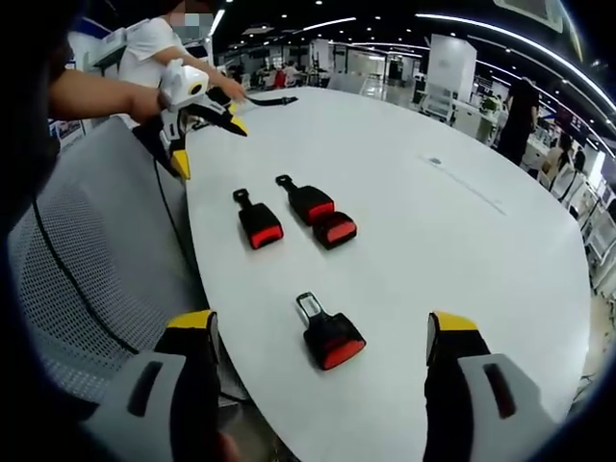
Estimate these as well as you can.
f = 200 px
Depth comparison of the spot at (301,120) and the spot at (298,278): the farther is the spot at (301,120).
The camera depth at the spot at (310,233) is 31.3 cm.
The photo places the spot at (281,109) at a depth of 90.9 cm.
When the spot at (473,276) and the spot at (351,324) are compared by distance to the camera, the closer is the spot at (351,324).
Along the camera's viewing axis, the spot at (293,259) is 27.8 cm out.
